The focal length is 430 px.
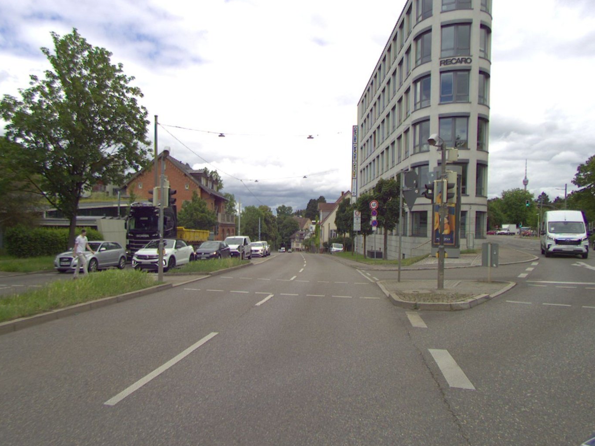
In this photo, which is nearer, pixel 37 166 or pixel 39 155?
pixel 39 155

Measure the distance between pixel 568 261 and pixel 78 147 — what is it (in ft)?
80.9

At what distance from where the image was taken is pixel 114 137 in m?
21.8

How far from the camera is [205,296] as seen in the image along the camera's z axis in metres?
10.3

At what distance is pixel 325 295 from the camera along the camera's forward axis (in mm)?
11078

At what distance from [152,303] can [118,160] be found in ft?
52.7

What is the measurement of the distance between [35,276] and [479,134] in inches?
1233

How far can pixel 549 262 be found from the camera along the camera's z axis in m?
21.5

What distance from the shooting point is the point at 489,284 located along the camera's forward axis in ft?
43.1

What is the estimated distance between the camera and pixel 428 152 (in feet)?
116

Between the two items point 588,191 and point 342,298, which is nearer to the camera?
point 342,298

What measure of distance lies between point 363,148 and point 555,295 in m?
54.8

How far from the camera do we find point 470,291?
35.0ft

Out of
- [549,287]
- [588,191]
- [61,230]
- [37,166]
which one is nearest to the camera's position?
[549,287]

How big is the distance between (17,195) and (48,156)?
980 centimetres

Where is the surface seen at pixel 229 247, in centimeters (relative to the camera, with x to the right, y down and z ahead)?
(-499, 172, 3127)

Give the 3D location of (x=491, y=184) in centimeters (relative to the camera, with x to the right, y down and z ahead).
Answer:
(1519, -290, 3621)

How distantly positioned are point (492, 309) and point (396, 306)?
1.82 meters

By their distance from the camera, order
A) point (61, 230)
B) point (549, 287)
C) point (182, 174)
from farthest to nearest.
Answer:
point (182, 174), point (61, 230), point (549, 287)

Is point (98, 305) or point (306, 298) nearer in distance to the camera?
point (98, 305)

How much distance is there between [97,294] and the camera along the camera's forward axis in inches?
353

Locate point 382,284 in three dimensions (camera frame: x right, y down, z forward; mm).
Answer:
(2626, 1874, 13850)

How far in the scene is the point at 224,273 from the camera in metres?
17.4
